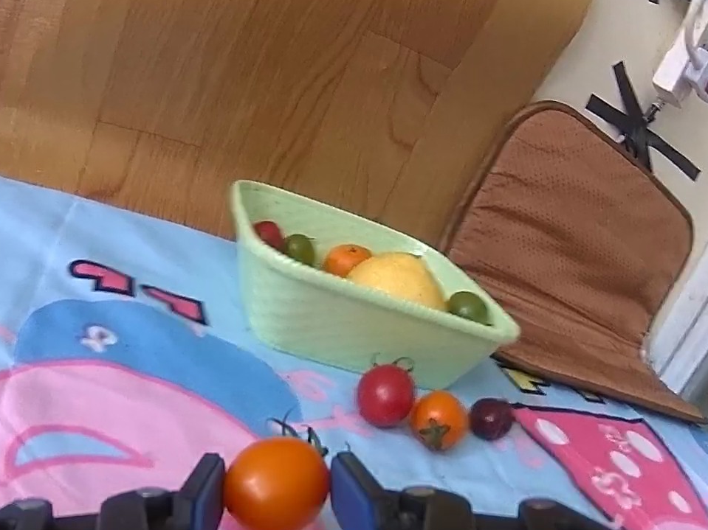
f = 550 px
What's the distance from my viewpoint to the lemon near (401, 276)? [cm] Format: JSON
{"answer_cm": 29.8}

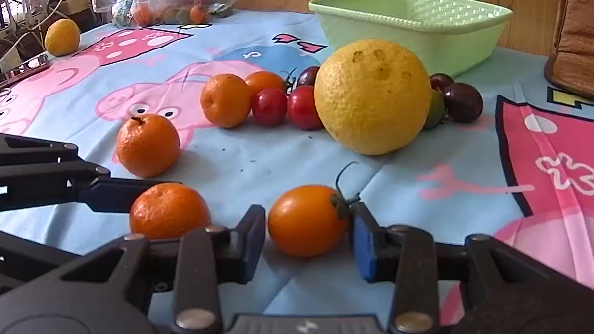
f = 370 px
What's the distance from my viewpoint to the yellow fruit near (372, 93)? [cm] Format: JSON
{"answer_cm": 18.4}

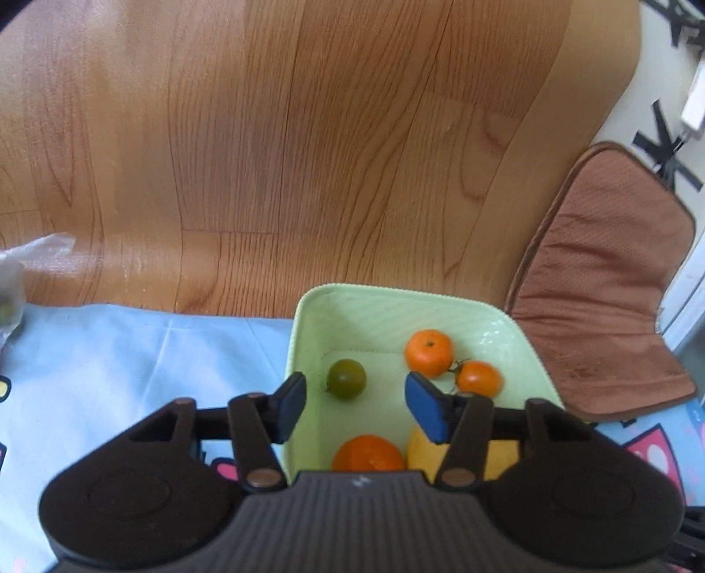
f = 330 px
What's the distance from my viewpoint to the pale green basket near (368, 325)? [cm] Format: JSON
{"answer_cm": 25.2}

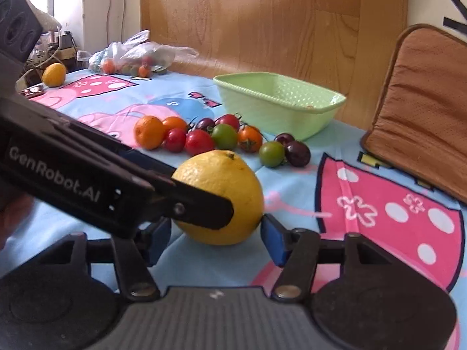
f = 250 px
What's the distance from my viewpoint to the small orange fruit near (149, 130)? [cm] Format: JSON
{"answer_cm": 25.8}

